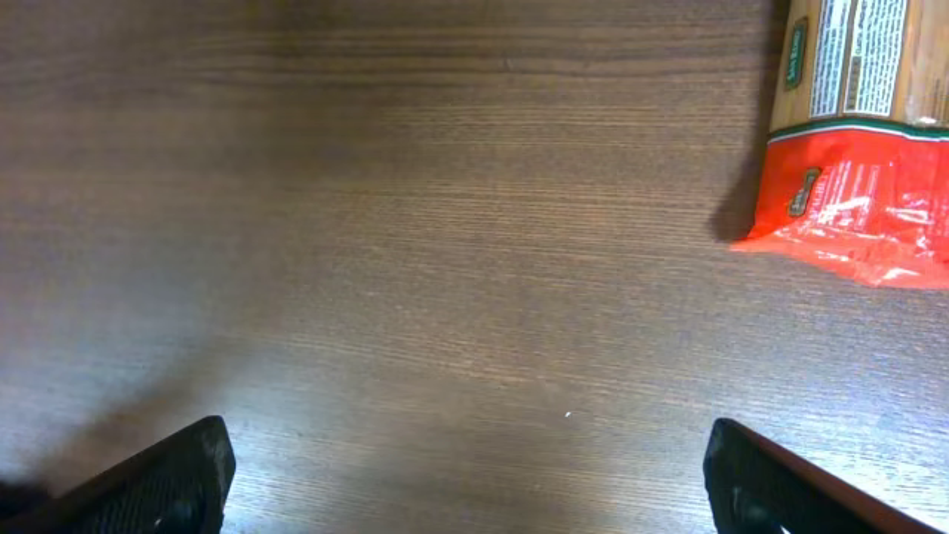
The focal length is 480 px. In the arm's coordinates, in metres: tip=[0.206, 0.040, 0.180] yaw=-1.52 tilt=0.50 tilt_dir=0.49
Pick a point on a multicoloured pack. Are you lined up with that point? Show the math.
Multicoloured pack: at (851, 214)
Where the gripper would land: (546, 332)
Offset right in the picture ~ 0.139 m
Offset up in the picture ~ 0.062 m
Picture right, in the arm's axes = (cos(yaw), sin(yaw)) = (cos(-1.52), sin(-1.52)) = (0.051, -0.999)
Picture up, in the arm's axes = (-sin(yaw), cos(yaw)) = (0.999, 0.051)
Move = offset right * picture right + offset up * picture up = 0.139 * (0.051, -0.999) + 0.062 * (0.999, 0.051) = (0.069, -0.136) m
Target = tip + move = (0.206, 0.040) + (0.069, -0.136) = (0.275, -0.096) m
Distance to move = sqrt(0.069**2 + (-0.136)**2) = 0.153 m
Lined up (within 0.02 m)? 0.153 >= 0.02, so no
